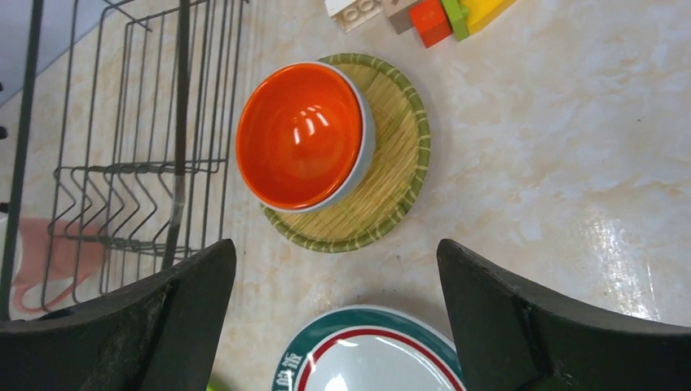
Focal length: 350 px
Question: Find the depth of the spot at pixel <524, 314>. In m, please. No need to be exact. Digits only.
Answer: 0.08

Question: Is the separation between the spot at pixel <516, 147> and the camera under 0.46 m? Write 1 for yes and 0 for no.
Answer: 1

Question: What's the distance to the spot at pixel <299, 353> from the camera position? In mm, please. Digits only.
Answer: 309

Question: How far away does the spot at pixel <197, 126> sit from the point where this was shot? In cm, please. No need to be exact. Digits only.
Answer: 42

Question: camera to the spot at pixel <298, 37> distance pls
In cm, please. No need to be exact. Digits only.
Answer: 37

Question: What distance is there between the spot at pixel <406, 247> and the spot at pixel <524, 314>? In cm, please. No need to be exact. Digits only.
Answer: 22

